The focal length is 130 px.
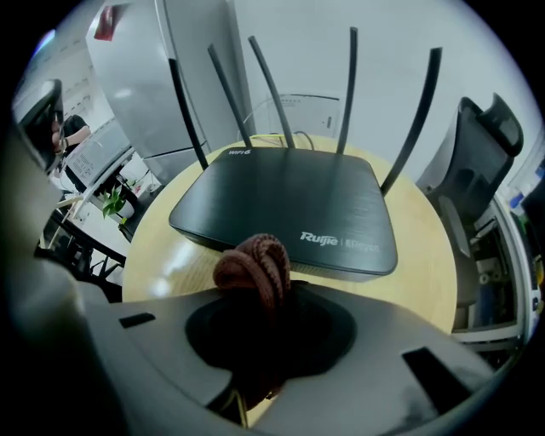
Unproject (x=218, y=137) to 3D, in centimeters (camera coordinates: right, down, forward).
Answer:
(-26.2, -37.3, 53.0)

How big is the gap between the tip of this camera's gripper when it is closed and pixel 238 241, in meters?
0.038

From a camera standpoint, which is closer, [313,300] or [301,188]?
[313,300]

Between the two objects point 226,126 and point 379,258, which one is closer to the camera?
point 379,258

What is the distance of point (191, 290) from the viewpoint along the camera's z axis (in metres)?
0.125

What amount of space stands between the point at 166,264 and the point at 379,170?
418mm

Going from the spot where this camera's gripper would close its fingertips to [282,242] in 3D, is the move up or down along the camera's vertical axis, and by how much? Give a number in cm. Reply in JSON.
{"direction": "up", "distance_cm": 3.0}

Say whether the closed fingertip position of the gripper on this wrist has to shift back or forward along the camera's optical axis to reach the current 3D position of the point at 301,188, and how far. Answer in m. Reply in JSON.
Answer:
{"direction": "forward", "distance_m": 0.033}

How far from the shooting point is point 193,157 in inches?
18.88

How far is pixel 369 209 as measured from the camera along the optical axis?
0.115 metres

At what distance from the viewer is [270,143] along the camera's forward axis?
30.3cm

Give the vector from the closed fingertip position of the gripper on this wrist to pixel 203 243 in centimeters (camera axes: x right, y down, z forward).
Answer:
(-7.5, -2.1, 3.0)

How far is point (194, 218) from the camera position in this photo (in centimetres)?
12.9

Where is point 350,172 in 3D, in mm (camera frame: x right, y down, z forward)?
(102, -57, 150)

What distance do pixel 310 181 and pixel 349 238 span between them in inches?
3.05

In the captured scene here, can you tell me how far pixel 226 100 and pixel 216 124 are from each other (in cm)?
17.4

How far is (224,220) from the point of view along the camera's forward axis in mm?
124

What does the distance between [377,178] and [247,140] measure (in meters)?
0.260

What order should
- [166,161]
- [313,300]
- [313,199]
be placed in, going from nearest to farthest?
[313,300], [313,199], [166,161]

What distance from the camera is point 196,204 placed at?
0.459 ft

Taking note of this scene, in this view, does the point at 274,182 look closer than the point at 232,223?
No

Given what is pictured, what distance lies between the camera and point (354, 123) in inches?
16.19

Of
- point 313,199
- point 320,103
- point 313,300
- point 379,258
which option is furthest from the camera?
point 320,103

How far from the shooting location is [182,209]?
138 mm

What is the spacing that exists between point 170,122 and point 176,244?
503mm

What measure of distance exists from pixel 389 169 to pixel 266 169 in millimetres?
275

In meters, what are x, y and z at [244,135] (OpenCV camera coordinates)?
(-0.051, -0.144, 0.207)
